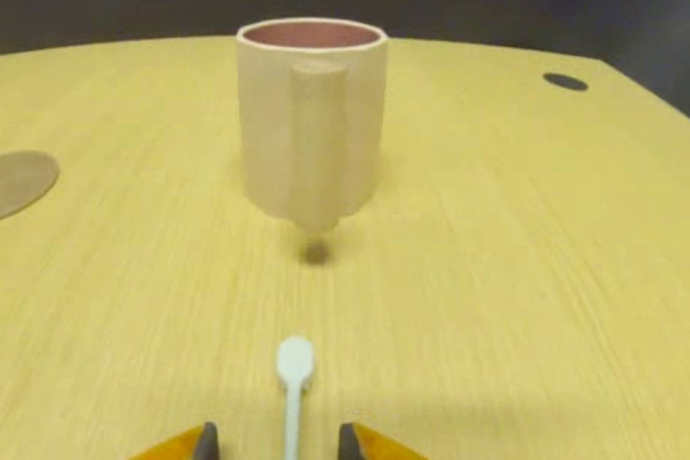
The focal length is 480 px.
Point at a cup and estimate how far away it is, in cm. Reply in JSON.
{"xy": [336, 70], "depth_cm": 18.0}
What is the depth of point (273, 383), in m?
0.17
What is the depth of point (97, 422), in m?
0.16
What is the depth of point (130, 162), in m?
0.32
